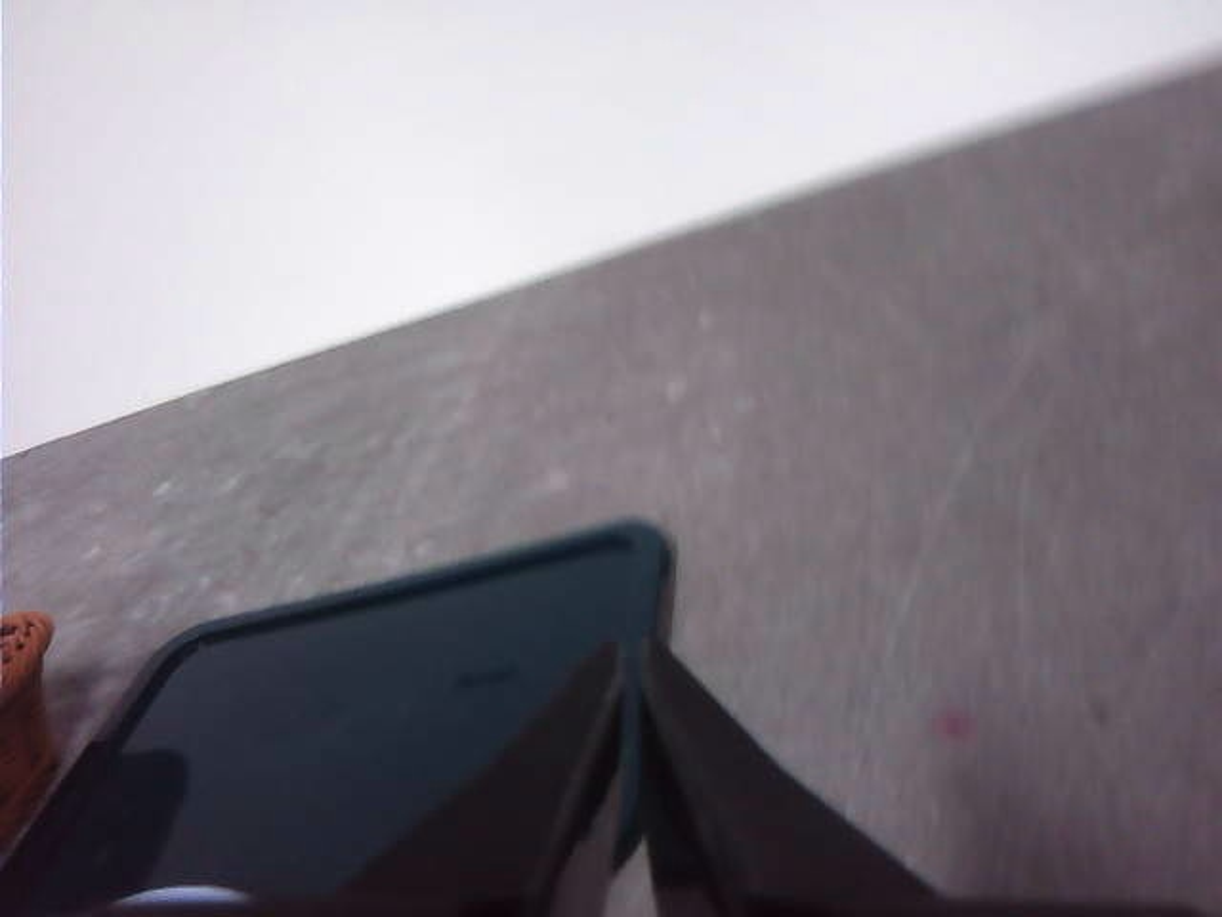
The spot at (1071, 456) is 0 millimeters above the table.
